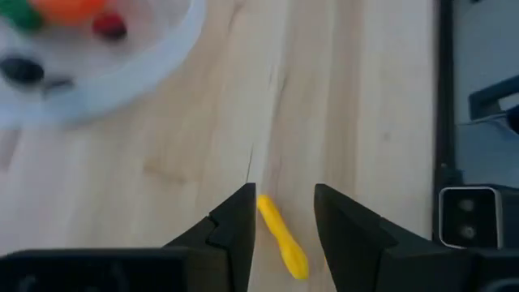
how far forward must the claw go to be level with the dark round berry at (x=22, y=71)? 0.102m
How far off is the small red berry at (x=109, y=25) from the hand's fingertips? 0.203m
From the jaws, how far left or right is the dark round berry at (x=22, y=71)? Left: 0.187m
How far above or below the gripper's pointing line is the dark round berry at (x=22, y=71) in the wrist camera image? Up: 0.043m
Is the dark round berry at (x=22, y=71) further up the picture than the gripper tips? Yes
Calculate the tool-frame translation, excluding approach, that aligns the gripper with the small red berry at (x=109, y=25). Left: 0.134m, up: 0.077m
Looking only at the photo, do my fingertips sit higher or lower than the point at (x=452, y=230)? Higher
